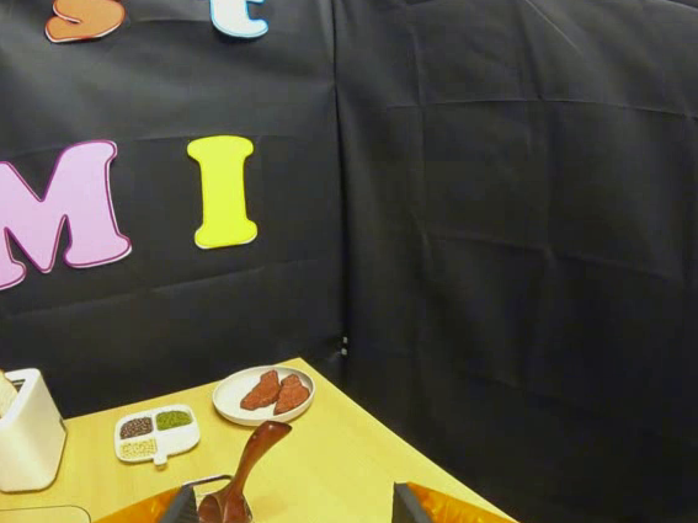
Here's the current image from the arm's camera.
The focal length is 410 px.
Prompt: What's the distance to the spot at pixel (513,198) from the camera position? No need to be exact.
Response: 0.82 m

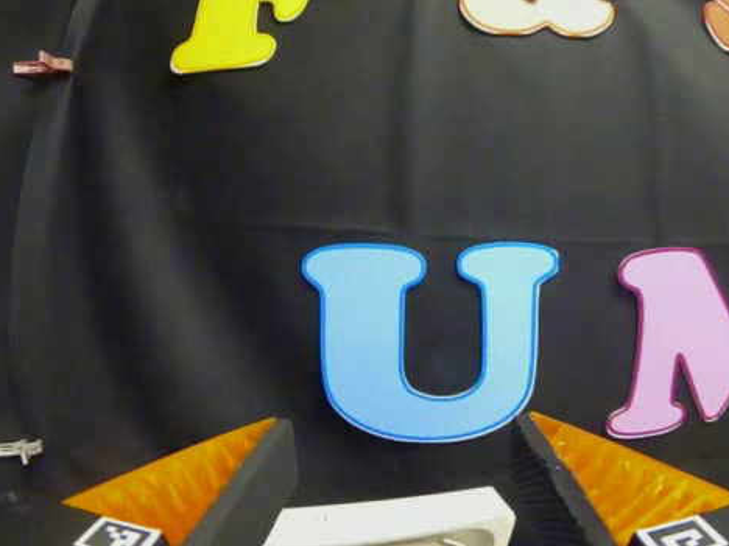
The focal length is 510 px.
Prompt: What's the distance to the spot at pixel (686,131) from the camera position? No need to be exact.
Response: 0.54 m

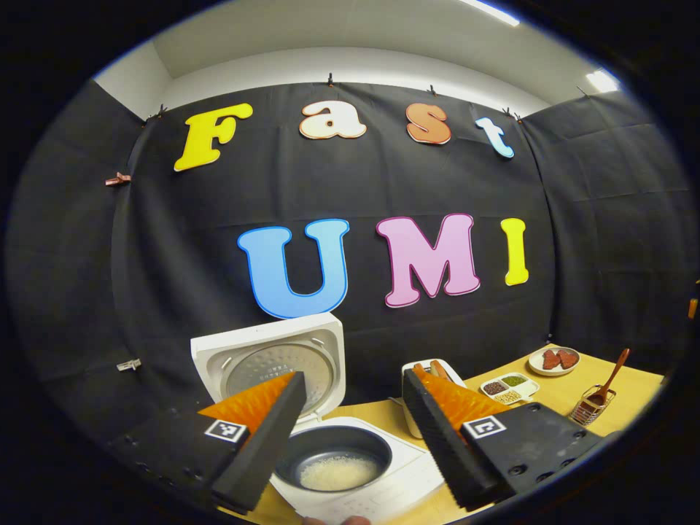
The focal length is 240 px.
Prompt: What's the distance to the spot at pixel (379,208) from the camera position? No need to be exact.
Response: 0.69 m

